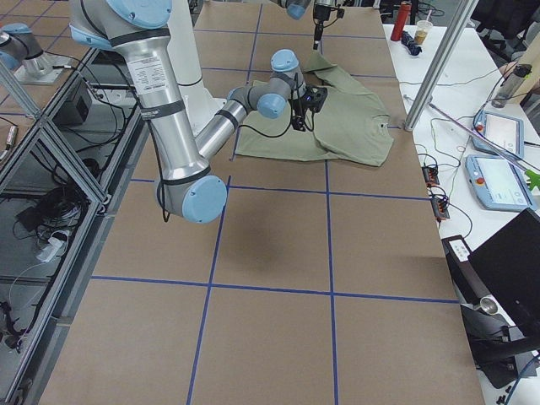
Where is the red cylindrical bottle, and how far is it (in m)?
(402, 19), 1.969 m
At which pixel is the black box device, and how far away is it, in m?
(83, 108), 2.504 m
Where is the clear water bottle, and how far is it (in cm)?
(510, 83), 165.0 cm
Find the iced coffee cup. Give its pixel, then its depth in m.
(423, 28), 2.018 m
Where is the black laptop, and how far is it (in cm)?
(501, 276), 90.1 cm
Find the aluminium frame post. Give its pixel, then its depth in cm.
(463, 15), 101.8 cm
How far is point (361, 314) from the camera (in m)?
0.970
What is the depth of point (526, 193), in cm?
133.7
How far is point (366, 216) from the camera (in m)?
1.179
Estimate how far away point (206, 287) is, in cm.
101.8
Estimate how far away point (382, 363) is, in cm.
89.2
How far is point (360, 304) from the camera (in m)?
0.986
